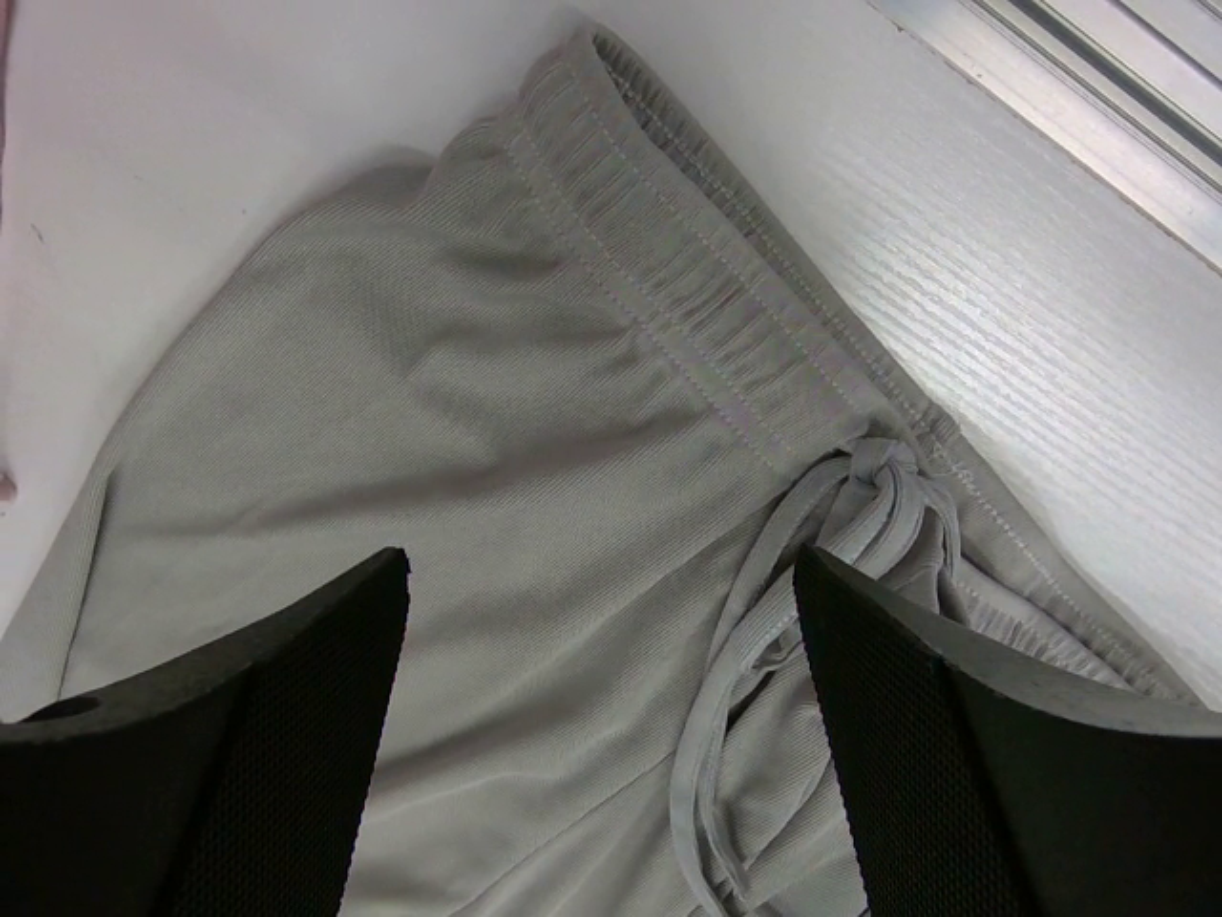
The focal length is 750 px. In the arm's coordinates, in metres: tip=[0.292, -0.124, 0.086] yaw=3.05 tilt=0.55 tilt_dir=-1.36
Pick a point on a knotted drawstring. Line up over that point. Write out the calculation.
Knotted drawstring: pixel (875, 516)
Where the gripper would land: (640, 461)
Offset right in the image ≈ 0.061 m
Offset up in the image ≈ -0.007 m
Image right, in the arm's axes = (cos(yaw), sin(yaw)) = (cos(3.05), sin(3.05)) = (-0.996, 0.091)
Image up, in the arm's axes = (-sin(yaw), cos(yaw)) = (-0.091, -0.996)
Move = offset right * image right + offset up * image up = 0.061 * (-0.996, 0.091) + (-0.007) * (-0.091, -0.996) = (-0.060, 0.013) m
Goal = tip + move = (0.292, -0.124) + (-0.060, 0.013) = (0.232, -0.111) m
Distance to move = sqrt((-0.060)^2 + 0.013^2) = 0.061 m
Lined up to begin with (within 0.02 m)? 0.061 >= 0.02, so no
